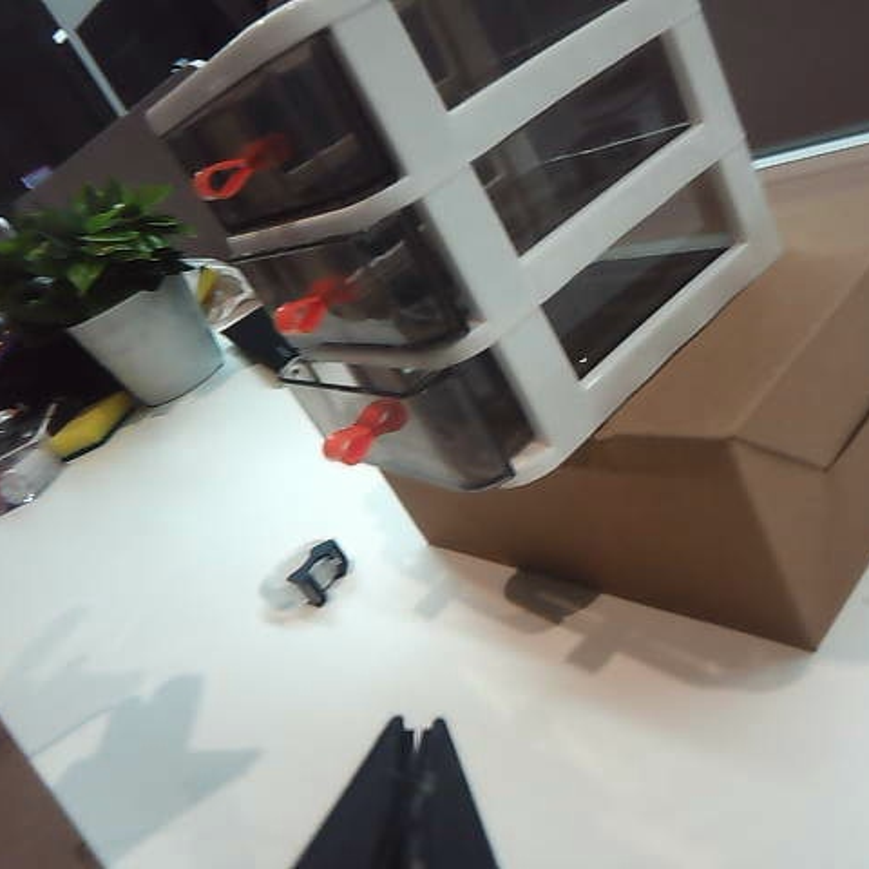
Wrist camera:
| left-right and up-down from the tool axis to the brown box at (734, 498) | right by 80 mm, then down by 71 mm |
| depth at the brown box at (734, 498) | 258 mm |
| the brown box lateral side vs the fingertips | right |
